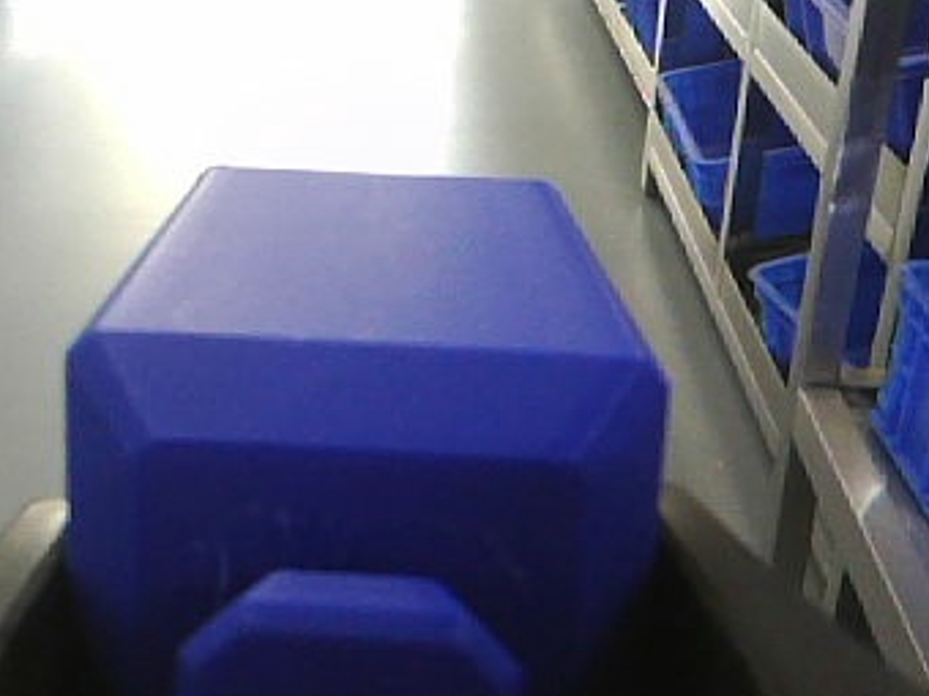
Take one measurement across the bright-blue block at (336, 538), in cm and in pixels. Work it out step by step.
Physical span ≈ 4.6 cm
Edges: (65, 528), (658, 551)
Apparent span = √((658 − 65)² + (551 − 528)²) = 593 px
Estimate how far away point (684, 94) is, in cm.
245.6
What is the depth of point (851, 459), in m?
1.242
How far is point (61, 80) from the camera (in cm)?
332.8
